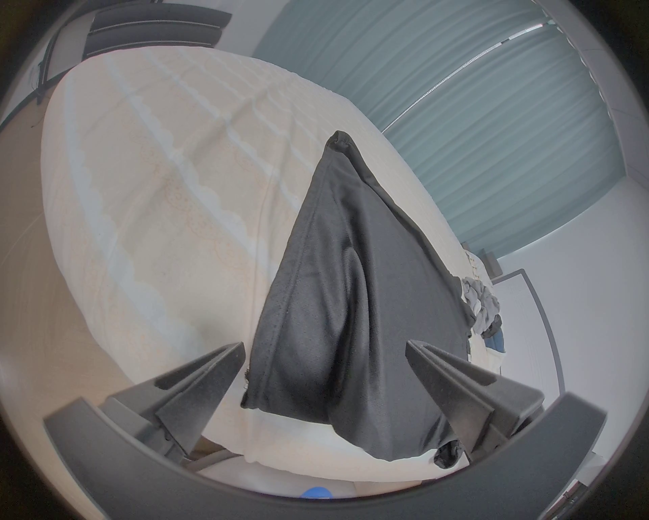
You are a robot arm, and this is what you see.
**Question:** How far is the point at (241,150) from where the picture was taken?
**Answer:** The point at (241,150) sits about 5.9in away.

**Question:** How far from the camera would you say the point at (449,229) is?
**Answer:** Close to 41.2in.

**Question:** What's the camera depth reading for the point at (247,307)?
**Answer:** Looks like 4.0in.

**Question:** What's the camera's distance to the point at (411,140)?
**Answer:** The camera is 46.8in from the point at (411,140).

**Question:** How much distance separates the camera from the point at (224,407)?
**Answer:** Roughly 2.8in from the viewpoint.

